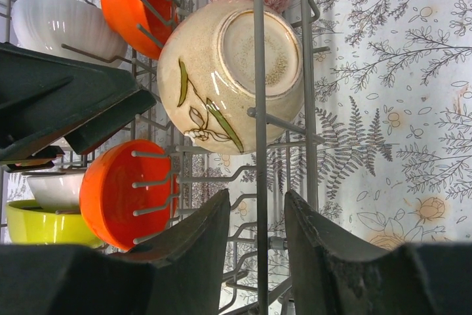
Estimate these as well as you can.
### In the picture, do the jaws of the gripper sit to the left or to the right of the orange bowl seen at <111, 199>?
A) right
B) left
A

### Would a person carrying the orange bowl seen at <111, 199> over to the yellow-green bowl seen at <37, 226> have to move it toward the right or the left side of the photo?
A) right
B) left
B

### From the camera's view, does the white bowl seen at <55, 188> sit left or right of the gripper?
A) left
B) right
A

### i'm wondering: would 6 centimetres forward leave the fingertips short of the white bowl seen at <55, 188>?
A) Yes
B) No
A

